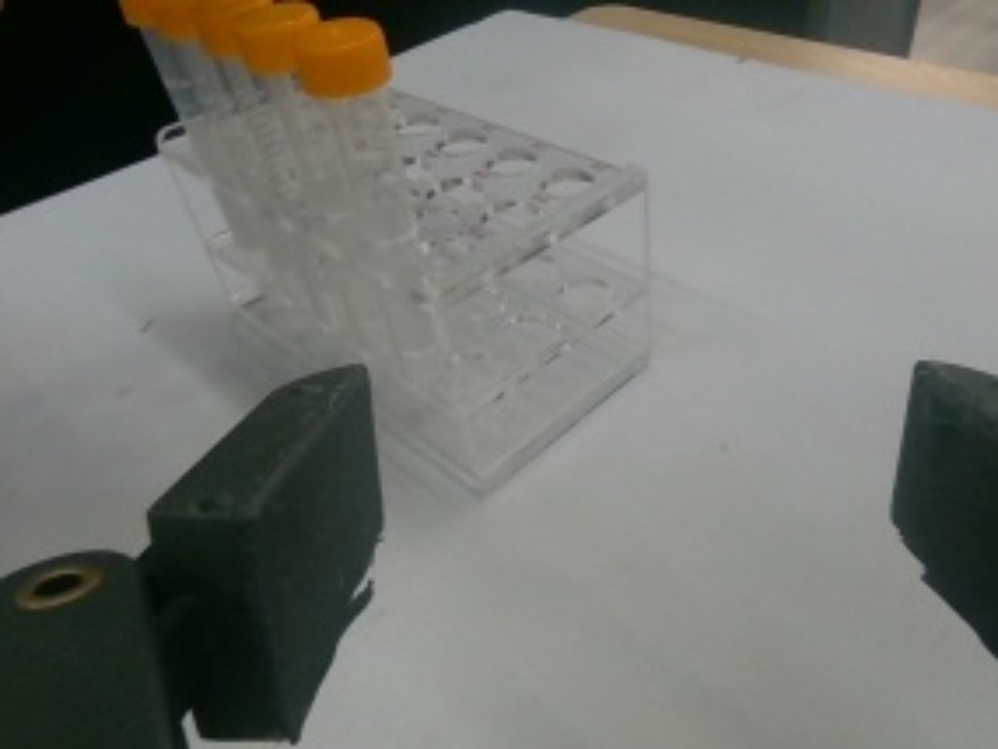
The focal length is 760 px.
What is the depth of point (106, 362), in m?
0.290
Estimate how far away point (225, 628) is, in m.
0.070
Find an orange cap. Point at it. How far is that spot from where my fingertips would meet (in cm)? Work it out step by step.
Where the fingertips would meet: at (644, 464), depth ≈ 11.2 cm
Orange cap: at (344, 68), depth ≈ 17.0 cm
Forward = object depth - fingertip depth = 17.0 - 11.2 = 5.8 cm
Right of the fingertips ≈ -6.2 cm
Down from the fingertips ≈ -8.5 cm
Straight-line distance = √(forward² + right² + down²) = √(5.8² + (-6.2)² + (-8.5)²) = 12.0 cm
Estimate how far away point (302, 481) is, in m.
0.079
